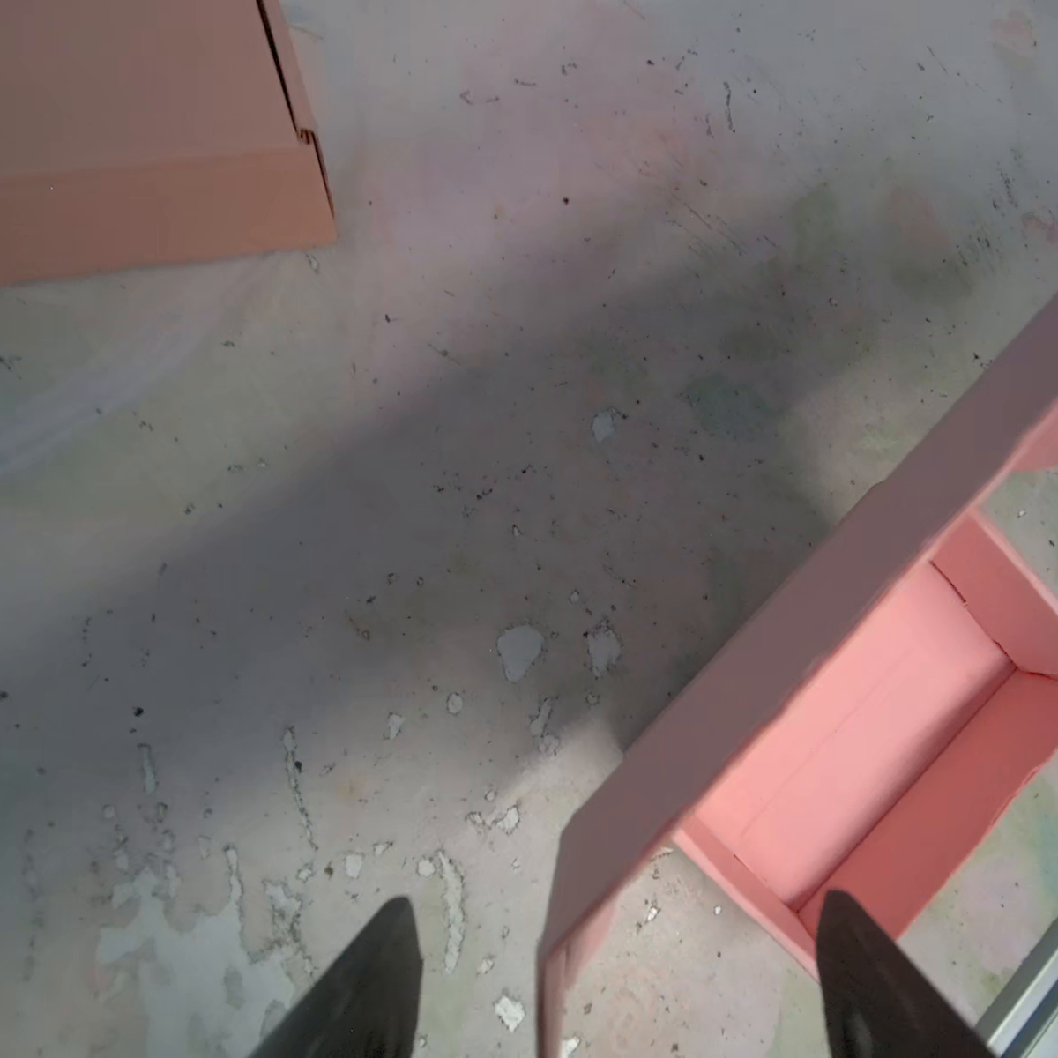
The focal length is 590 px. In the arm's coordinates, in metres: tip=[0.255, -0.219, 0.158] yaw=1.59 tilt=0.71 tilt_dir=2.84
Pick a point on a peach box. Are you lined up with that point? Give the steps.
Peach box: pixel (851, 743)
Spot straight below the gripper: (510, 793)
Offset right in the picture ~ 0.149 m
Offset up in the picture ~ 0.015 m
Picture right, in the arm's axes = (cos(yaw), sin(yaw)) = (cos(1.59), sin(1.59)) = (-0.019, 1.000)
Picture up, in the arm's axes = (-sin(yaw), cos(yaw)) = (-1.000, -0.019)
Move = offset right * picture right + offset up * picture up = 0.149 * (-0.019, 1.000) + 0.015 * (-1.000, -0.019) = (-0.018, 0.149) m
Goal = tip + move = (0.255, -0.219) + (-0.018, 0.149) = (0.237, -0.070) m
Length of the move = sqrt((-0.018)**2 + 0.149**2) = 0.150 m
Lined up (within 0.02 m)? 0.150 >= 0.02, so no
